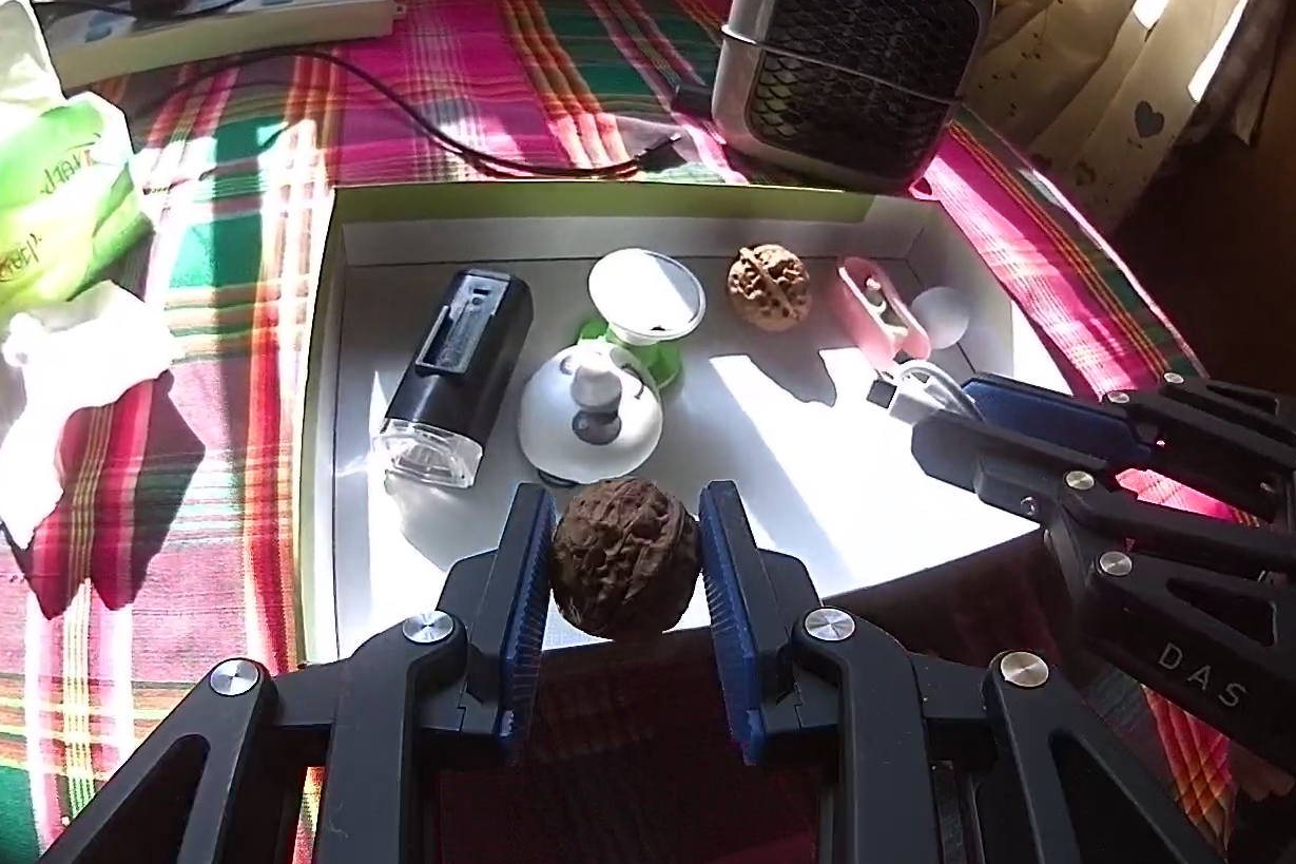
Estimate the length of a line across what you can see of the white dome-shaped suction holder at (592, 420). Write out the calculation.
Real span ~ 3.9 cm
Edge pixels: (522, 449), (652, 383)
Span in pixels = sqrt((652 - 522)**2 + (449 - 383)**2) = 146 px
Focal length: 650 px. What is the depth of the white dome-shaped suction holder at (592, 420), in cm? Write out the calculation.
Depth = focal length * real span / span in pixels = 650 * 3.9 / 146 = 17.4 cm
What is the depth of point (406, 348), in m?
0.194
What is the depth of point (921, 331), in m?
0.221
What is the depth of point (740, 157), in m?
0.302
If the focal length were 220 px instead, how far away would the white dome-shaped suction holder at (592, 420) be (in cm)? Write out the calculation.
Depth = focal length * real span / span in pixels = 220 * 3.9 / 146 = 5.9 cm
